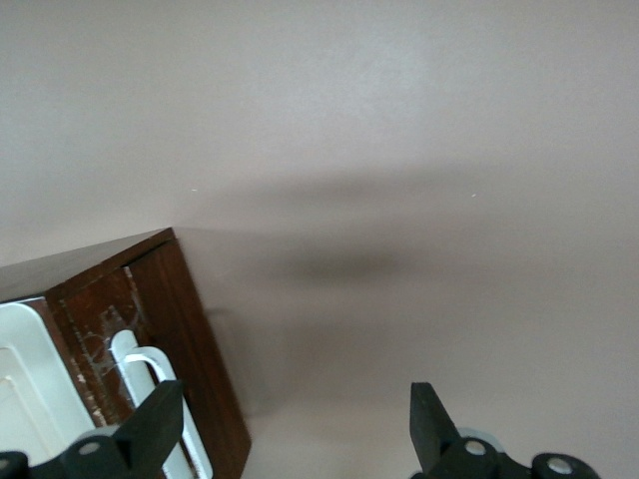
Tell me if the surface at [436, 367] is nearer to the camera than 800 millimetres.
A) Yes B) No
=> A)
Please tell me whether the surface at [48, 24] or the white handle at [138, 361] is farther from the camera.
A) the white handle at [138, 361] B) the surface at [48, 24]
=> B)
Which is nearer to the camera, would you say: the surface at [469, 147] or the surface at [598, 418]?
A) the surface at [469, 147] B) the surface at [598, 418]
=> A)
